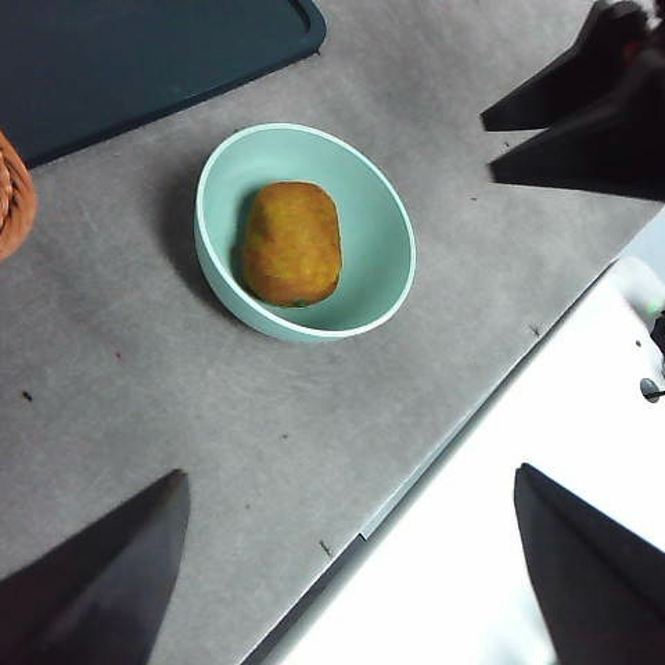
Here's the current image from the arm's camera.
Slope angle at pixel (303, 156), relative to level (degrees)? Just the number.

70

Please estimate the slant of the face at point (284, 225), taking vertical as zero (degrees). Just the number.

69

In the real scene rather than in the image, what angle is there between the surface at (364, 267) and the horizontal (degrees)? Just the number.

56

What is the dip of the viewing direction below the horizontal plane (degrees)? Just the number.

57

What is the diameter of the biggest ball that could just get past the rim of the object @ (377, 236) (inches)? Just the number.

4.5

